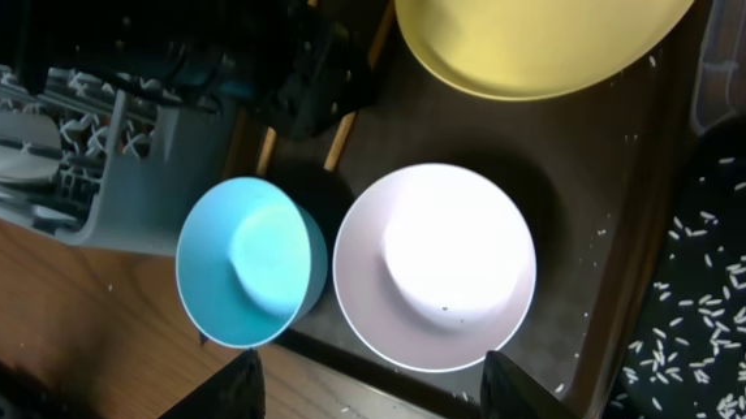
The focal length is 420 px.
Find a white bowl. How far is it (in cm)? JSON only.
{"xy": [436, 254], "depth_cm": 28.5}
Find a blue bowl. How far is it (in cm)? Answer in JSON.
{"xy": [250, 246], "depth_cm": 35.0}
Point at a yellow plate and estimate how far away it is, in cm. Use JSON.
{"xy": [511, 50], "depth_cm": 27.9}
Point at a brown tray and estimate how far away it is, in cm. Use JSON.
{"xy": [577, 151], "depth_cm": 26.0}
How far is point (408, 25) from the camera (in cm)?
29.9
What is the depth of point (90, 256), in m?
0.433
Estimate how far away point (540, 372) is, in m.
0.258
